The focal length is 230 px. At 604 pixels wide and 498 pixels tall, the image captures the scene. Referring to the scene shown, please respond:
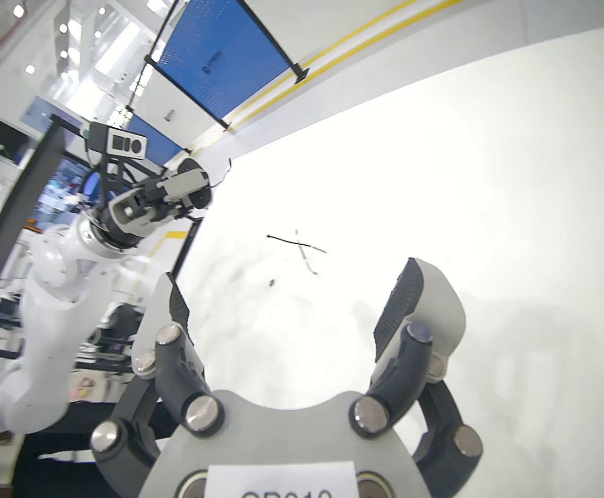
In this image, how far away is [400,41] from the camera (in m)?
1.140

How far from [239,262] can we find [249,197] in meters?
0.184

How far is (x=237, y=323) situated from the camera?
38.9 centimetres

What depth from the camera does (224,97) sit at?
1545mm

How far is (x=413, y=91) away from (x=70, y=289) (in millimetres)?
579

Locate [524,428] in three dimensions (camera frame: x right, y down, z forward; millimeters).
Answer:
(158, 135, 136)

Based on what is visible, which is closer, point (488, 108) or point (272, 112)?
point (488, 108)

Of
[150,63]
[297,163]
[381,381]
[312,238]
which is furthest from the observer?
[150,63]

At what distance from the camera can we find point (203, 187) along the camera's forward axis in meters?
0.273

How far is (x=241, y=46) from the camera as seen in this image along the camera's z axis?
124.4 centimetres

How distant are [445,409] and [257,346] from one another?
0.311m

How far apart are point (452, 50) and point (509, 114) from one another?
1.168 m

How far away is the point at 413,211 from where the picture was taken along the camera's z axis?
10.61 inches

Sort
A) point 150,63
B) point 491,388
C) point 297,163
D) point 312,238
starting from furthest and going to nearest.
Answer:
point 150,63
point 297,163
point 312,238
point 491,388

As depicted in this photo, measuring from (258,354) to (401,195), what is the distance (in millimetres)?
297

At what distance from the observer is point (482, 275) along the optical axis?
0.648 feet

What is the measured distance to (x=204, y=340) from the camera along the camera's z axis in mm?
416

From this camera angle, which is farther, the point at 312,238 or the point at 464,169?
the point at 312,238

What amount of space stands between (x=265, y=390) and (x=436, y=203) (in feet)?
1.028

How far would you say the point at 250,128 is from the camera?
170.2 centimetres

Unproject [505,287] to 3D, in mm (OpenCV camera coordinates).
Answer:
(175, 45, 182)

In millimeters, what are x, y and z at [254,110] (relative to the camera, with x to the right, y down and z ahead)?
(-318, -918, 1674)

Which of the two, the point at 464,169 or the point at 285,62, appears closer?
the point at 464,169
